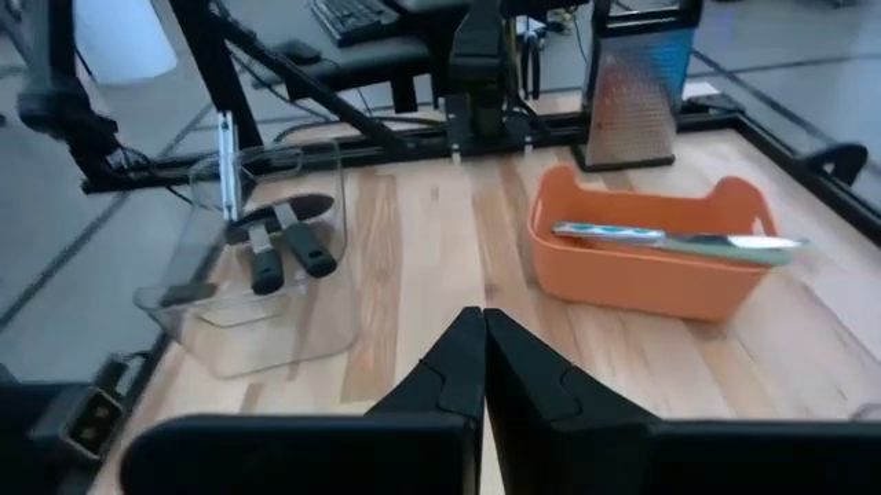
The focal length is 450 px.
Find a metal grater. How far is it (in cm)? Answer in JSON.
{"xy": [640, 50], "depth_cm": 52.4}
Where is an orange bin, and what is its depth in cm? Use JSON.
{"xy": [598, 272], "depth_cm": 39.2}
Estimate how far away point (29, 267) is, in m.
2.00
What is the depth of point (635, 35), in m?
0.51
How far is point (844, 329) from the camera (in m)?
0.39
